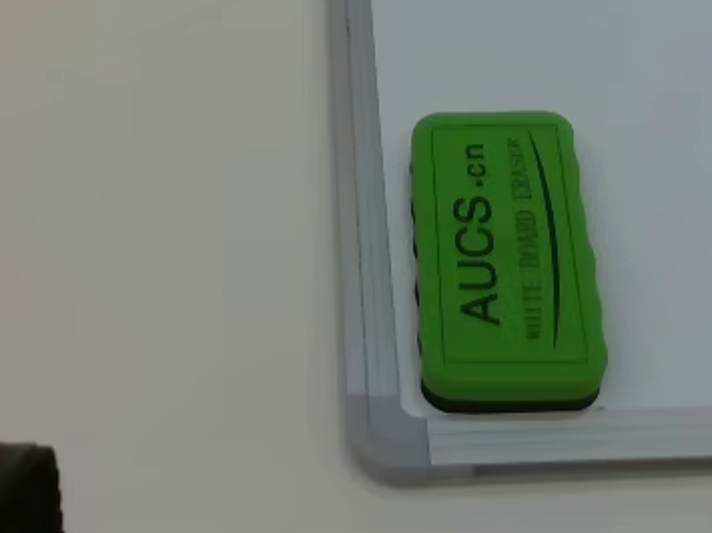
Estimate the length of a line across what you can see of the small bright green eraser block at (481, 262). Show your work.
Real size ~ 5.7 cm
Endpoints: (418, 265), (592, 257)
Size in the image = sqrt((592 - 418)**2 + (265 - 257)**2) = 174 px
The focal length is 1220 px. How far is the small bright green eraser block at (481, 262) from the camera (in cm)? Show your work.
Depth = focal length * real size / size in the image = 1220 * 5.7 / 174 = 40.0 cm
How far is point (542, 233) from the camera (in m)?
0.41
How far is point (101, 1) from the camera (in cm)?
50.1
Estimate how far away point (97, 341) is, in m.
0.41
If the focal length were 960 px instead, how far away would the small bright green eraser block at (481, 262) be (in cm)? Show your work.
Depth = focal length * real size / size in the image = 960 * 5.7 / 174 = 31.4 cm
